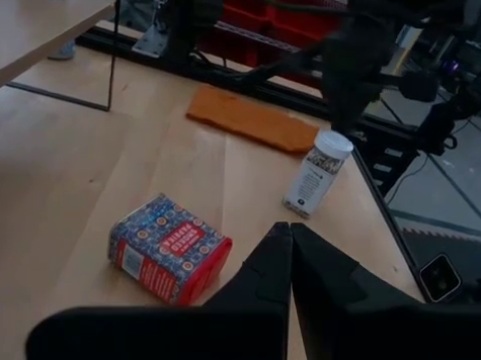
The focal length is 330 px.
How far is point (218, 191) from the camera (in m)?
0.403
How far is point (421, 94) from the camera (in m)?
0.343
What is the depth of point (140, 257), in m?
0.256
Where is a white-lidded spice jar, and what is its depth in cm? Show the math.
Position in the image: (329, 154)
Edges: (293, 210), (339, 135)
Span in pixels = √((339 - 293)² + (210 - 135)²) = 88 px
Real span ≈ 10.9 cm
Distance from the camera = focal length · real span / span in pixels = 330 · 10.9 / 88 = 40.9 cm
